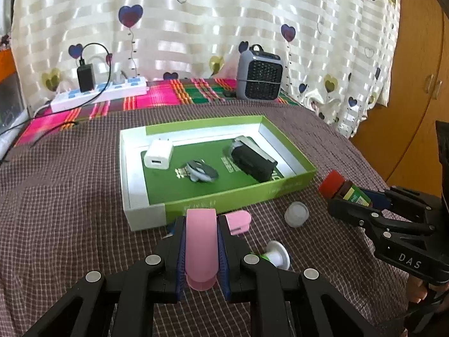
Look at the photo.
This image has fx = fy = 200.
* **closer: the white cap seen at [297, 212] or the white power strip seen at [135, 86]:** white cap
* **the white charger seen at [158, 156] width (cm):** 3
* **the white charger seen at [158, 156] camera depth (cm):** 25
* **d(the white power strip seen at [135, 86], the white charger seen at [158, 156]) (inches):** 11
